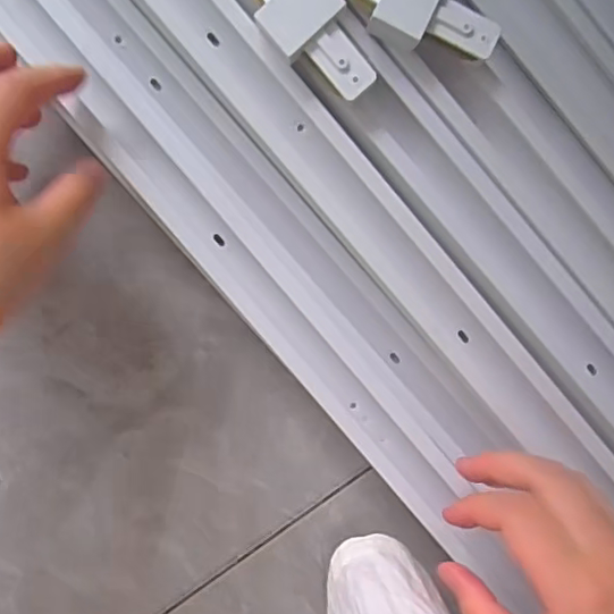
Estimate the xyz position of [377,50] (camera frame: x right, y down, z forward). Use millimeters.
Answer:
(33, -124, 324)

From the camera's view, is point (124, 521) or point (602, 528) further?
point (124, 521)

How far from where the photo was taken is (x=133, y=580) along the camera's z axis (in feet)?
1.166

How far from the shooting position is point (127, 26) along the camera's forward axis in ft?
1.165

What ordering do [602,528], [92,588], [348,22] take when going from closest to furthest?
[602,528], [348,22], [92,588]

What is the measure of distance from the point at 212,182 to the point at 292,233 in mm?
51

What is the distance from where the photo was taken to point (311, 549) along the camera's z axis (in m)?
0.369

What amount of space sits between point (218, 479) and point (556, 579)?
183 mm

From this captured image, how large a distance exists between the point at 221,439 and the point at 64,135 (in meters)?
0.188

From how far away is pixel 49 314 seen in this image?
349mm

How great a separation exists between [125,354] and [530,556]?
225 mm

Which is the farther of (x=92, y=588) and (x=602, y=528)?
(x=92, y=588)

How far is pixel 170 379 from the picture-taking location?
0.358 m

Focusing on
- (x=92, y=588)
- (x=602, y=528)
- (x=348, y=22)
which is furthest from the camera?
(x=92, y=588)

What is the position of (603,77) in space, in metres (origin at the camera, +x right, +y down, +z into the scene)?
(0.155, -0.120, 0.360)

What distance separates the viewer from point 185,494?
1.177ft

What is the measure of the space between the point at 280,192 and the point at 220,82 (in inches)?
2.71

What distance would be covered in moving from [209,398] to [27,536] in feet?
0.419

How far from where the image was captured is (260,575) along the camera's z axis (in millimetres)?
364

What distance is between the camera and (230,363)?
0.363 metres

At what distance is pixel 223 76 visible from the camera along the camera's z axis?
1.185 feet

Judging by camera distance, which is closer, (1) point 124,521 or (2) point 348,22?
(2) point 348,22

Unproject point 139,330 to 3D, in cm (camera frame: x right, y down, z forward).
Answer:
(-9.4, 1.3, 35.5)
